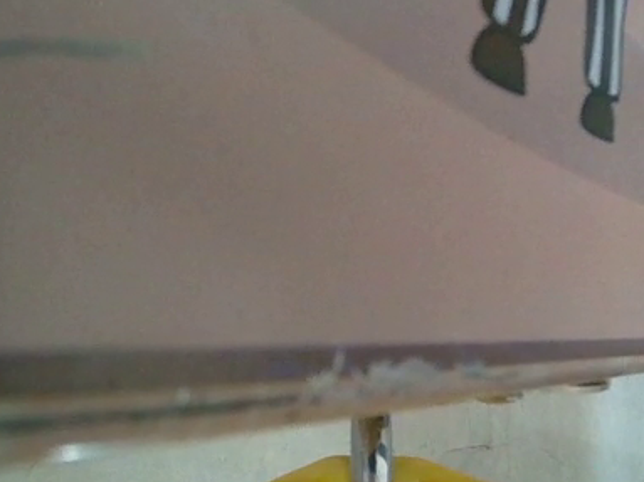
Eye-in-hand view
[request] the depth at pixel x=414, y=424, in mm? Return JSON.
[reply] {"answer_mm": 180}
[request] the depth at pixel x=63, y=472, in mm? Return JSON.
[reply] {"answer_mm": 111}
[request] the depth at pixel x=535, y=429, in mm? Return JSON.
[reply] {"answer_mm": 232}
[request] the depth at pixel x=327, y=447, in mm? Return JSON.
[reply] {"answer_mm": 155}
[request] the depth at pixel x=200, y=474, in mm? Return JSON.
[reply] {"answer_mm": 130}
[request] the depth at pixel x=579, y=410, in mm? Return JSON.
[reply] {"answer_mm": 258}
